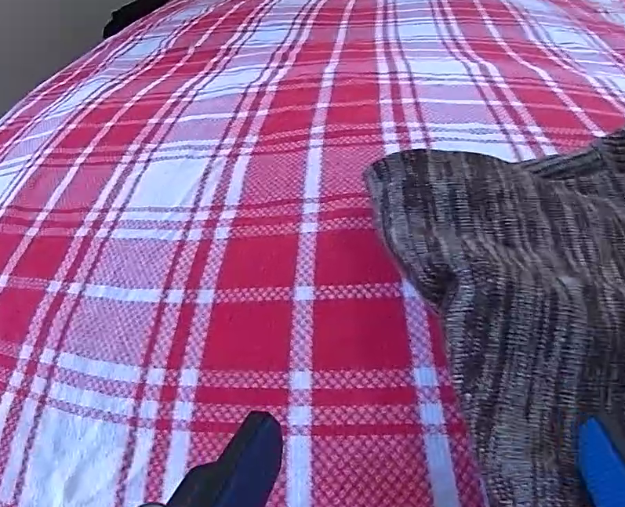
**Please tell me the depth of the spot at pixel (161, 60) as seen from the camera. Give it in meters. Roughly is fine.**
Estimated at 0.47m.

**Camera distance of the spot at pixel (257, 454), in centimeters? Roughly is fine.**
Looks like 10cm.

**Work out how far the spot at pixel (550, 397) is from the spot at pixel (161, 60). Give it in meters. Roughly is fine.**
~0.49m

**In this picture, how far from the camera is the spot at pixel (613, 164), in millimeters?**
194mm.

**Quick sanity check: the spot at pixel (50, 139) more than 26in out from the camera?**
no

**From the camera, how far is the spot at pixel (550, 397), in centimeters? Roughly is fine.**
The spot at pixel (550, 397) sits about 11cm away.

